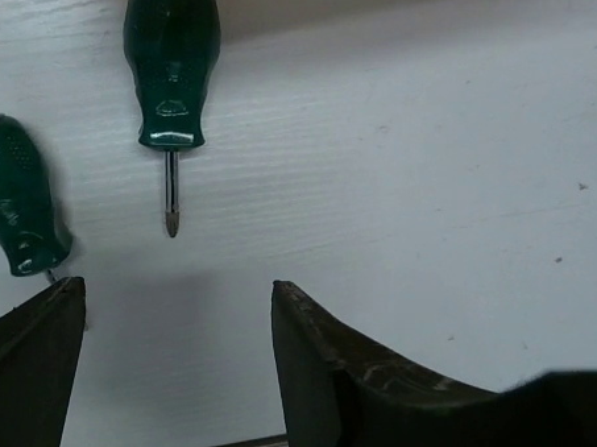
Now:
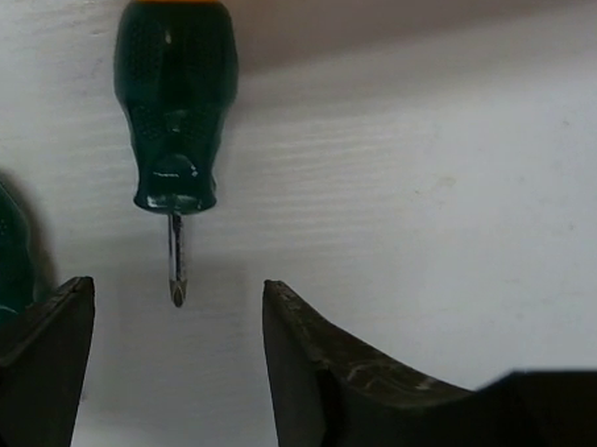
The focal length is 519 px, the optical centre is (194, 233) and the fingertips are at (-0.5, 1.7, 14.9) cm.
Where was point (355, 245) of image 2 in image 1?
[314, 184]
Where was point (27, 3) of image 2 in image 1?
out of view
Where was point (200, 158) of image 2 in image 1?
[192, 104]
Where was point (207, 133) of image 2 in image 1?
[198, 83]
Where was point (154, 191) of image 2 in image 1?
[156, 129]
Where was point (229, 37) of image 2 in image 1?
[214, 9]
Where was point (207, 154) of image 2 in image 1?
[197, 101]
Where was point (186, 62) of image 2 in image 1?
[183, 24]
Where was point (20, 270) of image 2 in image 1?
[44, 202]
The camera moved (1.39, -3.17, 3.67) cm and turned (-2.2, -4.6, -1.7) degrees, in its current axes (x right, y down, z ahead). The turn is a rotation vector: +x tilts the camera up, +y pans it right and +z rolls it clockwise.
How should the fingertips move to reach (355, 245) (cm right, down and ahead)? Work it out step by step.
Same point in image 1: (314, 184)
Lens distortion: small
Corrected for the turn = (314, 184) rotated by (2.2, 4.6, 1.7) degrees = (361, 167)
Shift in y = 167 − 245 = -78 px
Pixels from centre = 167 − 233 = -66 px
Depth = (focal length × move down − pixels from centre × move ahead) ÷ shift = (519 × (-3.17) − (-66) × 3.67) ÷ (-78) = (-1645.23 − (-242.22)) ÷ (-78) = -1403.01 ÷ (-78) = 18.0 cm
Right of the camera = (x − centre x) × depth ÷ focal length = (355 − 194) × 18.0 ÷ 519 = 5.6 cm
Down from the camera = (y − centre y) × depth ÷ focal length = (245 − 233) × 18.0 ÷ 519 = 0.4 cm
From the fingertips = (right, down, depth) − fingertips = (5.6, 0.4, 18.0) − (-0.5, 1.7, 14.9) = (6.1, -1.3, 3.1) cm
Would the fingertips close on that exact spot? no
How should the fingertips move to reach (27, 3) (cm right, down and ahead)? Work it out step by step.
Same point in image 1: out of view, so can't triangulate
Estimated depth ≈ 15.3 cm
Right of the camera = (x − centre x) × depth ÷ focal length = (27 − 194) × 15.3 ÷ 519 = -4.9 cm
Down from the camera = (y − centre y) × depth ÷ focal length = (3 − 233) × 15.3 ÷ 519 = -6.8 cm
From the fingertips = (right, down, depth) − fingertips = (-4.9, -6.8, 15.3) − (-0.5, 1.7, 14.9) = (-4.4, -8.5, 0.4) cm
Would the fingertips close on that exact spot? no
